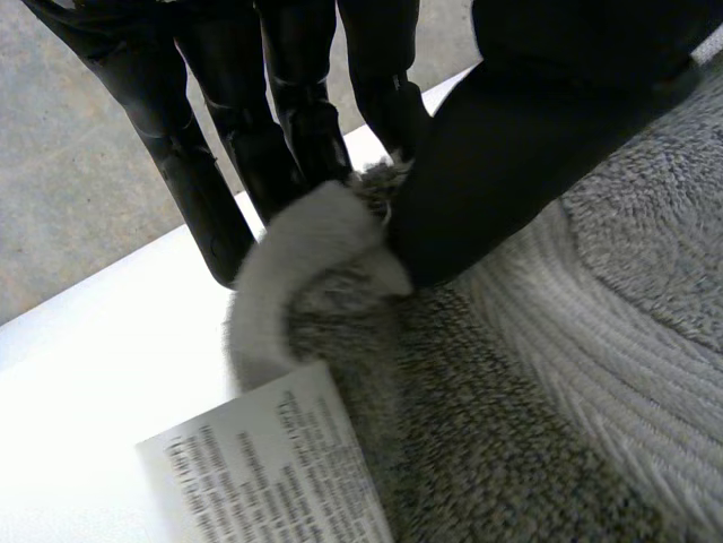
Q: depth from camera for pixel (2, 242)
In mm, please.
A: ~438 millimeters
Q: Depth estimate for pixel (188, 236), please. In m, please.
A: ~0.445 meters
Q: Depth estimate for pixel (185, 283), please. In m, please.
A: ~0.345 meters
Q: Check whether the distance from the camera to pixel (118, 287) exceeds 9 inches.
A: yep
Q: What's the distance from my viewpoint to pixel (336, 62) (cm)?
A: ~50.1 centimeters
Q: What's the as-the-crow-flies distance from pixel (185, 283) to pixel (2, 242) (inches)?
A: ~9.5 inches
